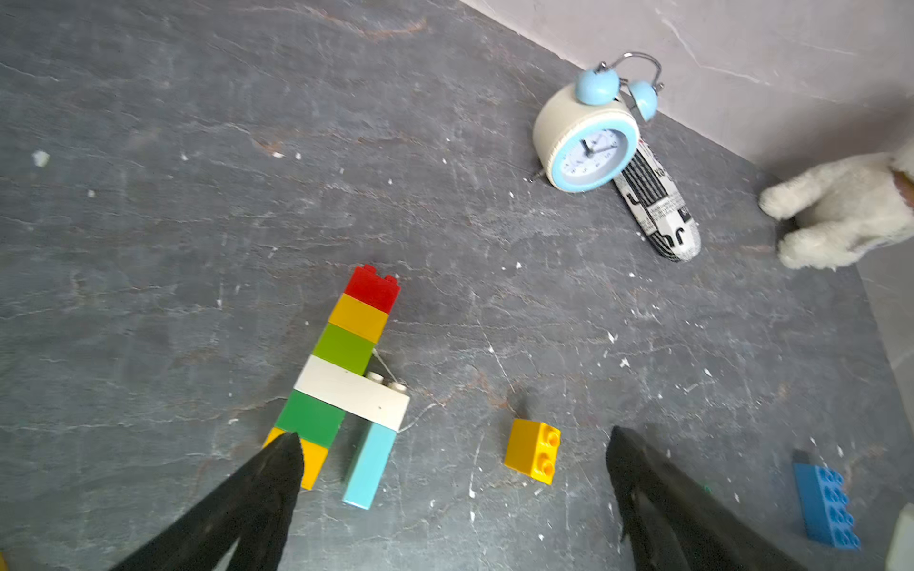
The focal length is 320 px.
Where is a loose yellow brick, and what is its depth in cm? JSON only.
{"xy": [533, 450], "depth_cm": 20.9}
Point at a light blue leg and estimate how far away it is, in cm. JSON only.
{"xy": [371, 464], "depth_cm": 17.9}
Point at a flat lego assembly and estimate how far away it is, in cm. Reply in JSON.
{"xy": [346, 375], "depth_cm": 18.9}
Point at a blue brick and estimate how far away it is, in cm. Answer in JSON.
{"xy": [826, 506], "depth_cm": 30.5}
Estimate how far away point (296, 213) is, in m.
0.24
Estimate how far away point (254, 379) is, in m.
0.20
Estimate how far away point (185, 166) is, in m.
0.23
